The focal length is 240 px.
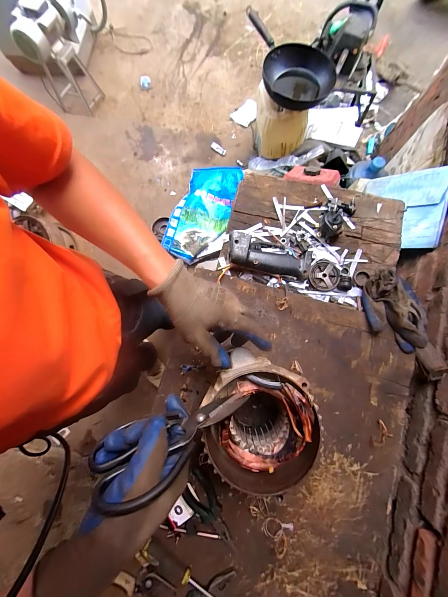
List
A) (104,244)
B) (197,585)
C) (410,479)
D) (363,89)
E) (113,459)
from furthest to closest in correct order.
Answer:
(363,89), (410,479), (197,585), (104,244), (113,459)

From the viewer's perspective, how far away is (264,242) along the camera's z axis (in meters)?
0.534

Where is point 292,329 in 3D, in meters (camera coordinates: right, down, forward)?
(0.141, 0.064, 0.507)

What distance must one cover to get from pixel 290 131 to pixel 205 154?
571mm

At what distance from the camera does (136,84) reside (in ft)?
6.174

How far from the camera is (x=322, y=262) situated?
52.7 centimetres

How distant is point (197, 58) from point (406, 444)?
8.496 ft

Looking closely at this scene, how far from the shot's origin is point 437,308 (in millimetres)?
680

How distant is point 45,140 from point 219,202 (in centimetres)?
112.7

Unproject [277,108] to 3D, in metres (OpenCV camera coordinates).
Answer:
(0.242, -0.857, 1.104)

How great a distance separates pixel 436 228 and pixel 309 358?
0.636 metres

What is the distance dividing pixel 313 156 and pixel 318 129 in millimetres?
193

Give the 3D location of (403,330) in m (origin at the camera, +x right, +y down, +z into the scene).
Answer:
(0.352, 0.063, 0.478)

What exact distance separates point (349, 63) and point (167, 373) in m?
1.589

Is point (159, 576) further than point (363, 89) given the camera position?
No

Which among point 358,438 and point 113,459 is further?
point 358,438

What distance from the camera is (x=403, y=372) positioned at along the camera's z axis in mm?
488

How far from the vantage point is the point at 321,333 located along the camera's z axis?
1.647 feet

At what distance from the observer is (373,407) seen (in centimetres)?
47.9

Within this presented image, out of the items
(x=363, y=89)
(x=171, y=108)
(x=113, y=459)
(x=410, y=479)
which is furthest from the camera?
(x=171, y=108)

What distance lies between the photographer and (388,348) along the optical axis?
49.2 cm

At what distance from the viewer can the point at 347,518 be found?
1.465ft
